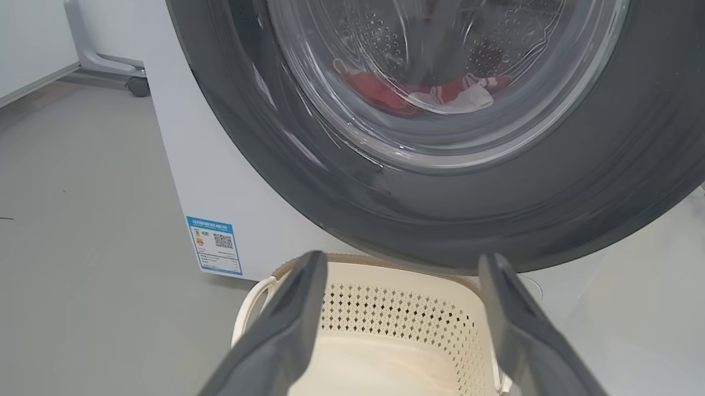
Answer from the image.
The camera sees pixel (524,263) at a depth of 32 cm.
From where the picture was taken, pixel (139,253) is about 70 cm away.
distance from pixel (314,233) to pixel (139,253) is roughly 35 cm
